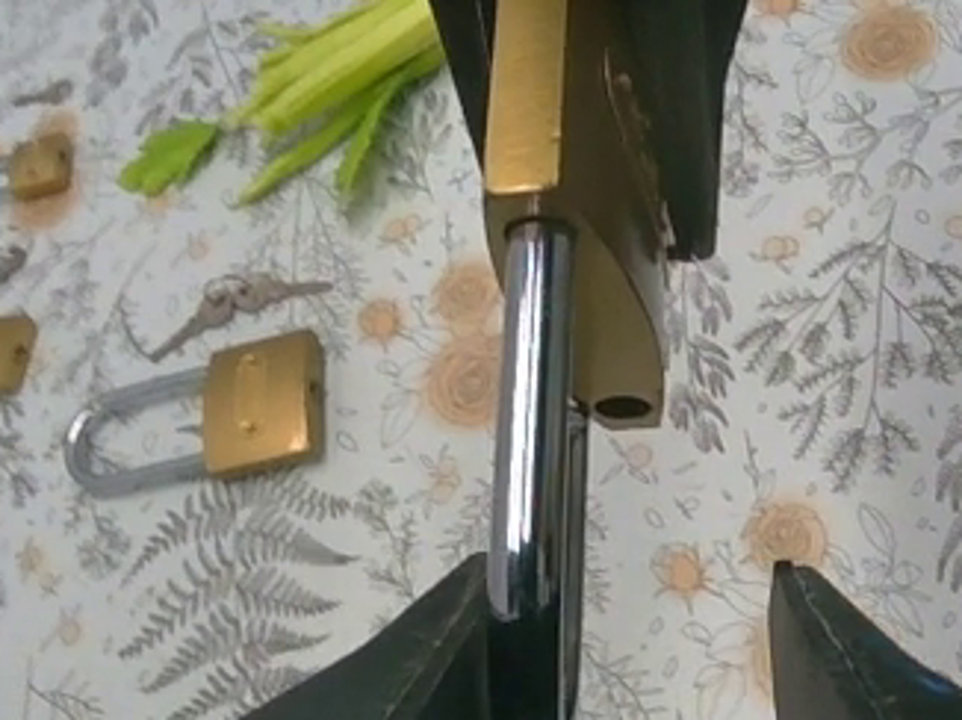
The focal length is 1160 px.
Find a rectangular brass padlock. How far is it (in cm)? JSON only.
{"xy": [258, 385], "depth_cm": 46.2}
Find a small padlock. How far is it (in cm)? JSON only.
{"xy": [36, 169], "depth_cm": 55.5}
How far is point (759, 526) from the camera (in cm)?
40.6
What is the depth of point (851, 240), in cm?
44.5
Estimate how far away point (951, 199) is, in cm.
44.3
